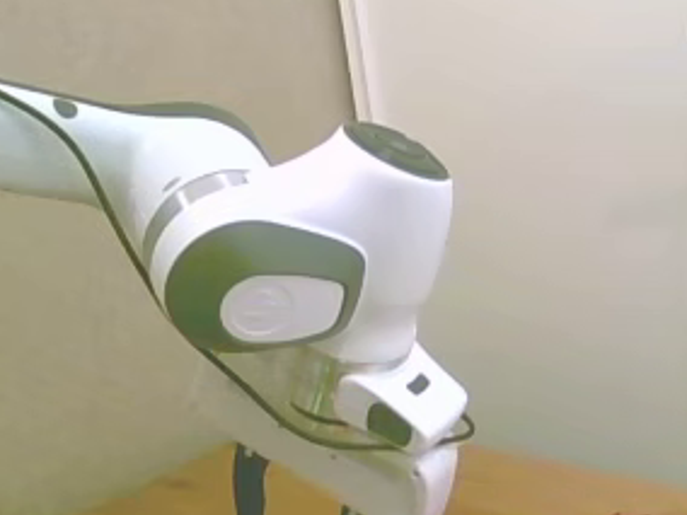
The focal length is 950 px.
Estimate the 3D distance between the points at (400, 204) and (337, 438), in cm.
18.7
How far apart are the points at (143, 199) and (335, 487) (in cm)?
23.6
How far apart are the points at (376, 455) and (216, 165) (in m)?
0.219
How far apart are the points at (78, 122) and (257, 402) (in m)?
0.223
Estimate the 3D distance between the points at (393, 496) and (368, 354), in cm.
11.0
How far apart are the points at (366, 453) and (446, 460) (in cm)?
5.5
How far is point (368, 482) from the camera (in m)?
0.644
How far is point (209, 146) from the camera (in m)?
0.563
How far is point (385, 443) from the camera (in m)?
0.614
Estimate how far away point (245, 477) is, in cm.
70.4
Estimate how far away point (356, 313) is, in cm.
57.0
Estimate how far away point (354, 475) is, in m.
0.647
